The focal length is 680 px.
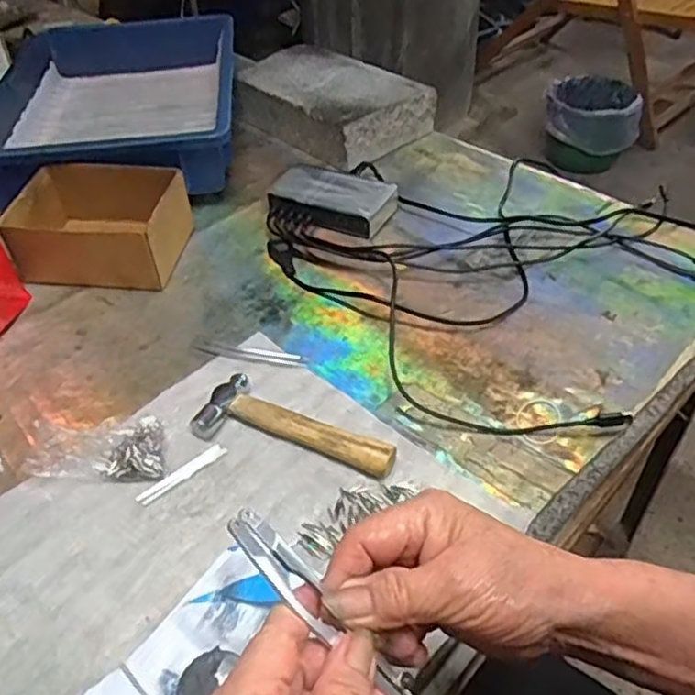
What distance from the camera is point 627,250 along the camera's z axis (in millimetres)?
661

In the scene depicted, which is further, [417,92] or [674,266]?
[417,92]

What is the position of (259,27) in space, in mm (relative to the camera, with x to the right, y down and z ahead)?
(-265, -970, 2057)

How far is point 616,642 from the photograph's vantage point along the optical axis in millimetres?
285

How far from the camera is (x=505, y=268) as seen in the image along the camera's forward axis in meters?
0.649

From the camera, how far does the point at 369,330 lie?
601 mm

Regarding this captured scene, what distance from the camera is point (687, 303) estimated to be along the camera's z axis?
61.2 centimetres

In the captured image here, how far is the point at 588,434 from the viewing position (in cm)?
50.7

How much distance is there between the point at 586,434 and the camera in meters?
0.508

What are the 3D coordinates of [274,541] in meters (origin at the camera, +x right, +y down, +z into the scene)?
(-0.031, 0.082, 0.286)

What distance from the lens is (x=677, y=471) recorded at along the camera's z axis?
1.099 metres

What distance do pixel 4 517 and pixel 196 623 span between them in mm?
185

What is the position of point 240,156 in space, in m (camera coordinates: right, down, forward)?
(-0.132, -0.235, 0.838)

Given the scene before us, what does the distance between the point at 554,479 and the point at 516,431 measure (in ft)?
0.159

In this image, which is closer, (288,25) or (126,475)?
(126,475)

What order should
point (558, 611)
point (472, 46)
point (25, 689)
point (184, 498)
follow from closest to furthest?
point (558, 611)
point (25, 689)
point (184, 498)
point (472, 46)

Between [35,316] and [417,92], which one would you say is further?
[417,92]

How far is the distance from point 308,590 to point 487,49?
200.9 cm

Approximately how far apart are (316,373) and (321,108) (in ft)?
1.198

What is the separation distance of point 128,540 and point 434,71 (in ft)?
5.003

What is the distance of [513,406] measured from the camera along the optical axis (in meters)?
0.539

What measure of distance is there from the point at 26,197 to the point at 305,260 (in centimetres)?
27.5

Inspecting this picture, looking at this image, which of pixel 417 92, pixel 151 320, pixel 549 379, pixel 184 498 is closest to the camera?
pixel 184 498
